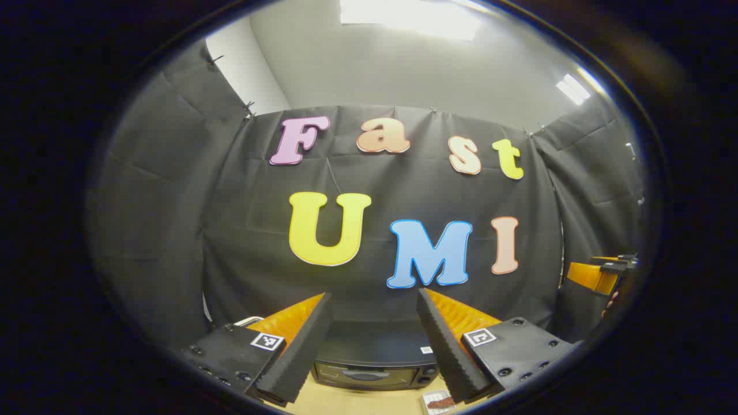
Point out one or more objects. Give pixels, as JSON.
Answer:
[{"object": "electric oven", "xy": [369, 361]}]

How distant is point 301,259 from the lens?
0.666m

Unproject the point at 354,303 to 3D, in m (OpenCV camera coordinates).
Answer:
(-0.055, 0.401, 0.623)

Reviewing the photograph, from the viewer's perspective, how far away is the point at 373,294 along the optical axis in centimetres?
63.5

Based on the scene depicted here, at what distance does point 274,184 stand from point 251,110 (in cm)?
93.9

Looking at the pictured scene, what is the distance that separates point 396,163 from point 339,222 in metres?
0.375

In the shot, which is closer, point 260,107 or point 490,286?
point 490,286

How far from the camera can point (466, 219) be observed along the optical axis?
2.335 ft

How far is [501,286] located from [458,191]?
0.554 meters

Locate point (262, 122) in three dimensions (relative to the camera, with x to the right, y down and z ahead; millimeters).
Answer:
(-661, -624, 878)

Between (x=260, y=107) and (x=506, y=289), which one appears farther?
(x=260, y=107)

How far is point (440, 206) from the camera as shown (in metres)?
0.725

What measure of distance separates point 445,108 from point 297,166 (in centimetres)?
189.9

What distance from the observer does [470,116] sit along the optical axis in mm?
878

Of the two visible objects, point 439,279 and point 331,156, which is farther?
point 331,156

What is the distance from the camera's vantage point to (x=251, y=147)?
0.826m

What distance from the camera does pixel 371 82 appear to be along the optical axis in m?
1.598

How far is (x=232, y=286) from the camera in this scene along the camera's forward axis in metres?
0.620
